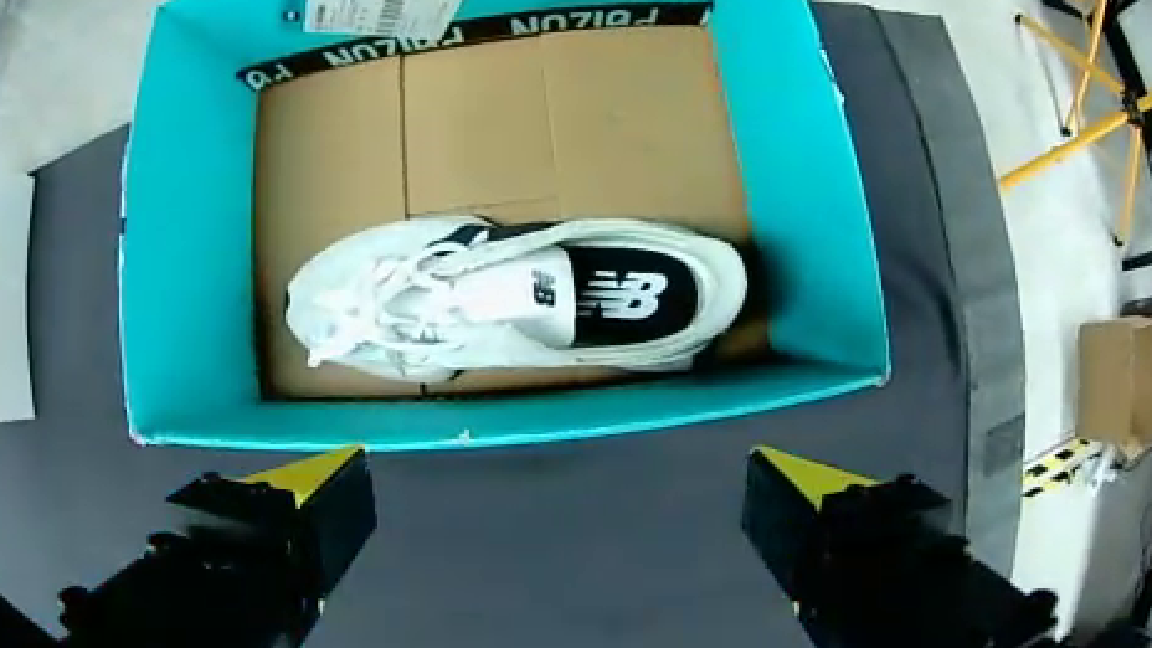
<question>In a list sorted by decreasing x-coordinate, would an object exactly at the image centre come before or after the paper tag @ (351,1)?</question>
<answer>before</answer>
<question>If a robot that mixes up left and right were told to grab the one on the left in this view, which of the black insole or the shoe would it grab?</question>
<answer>the black insole</answer>
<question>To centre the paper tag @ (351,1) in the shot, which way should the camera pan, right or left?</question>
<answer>left</answer>
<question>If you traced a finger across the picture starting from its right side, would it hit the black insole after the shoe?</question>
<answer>no</answer>
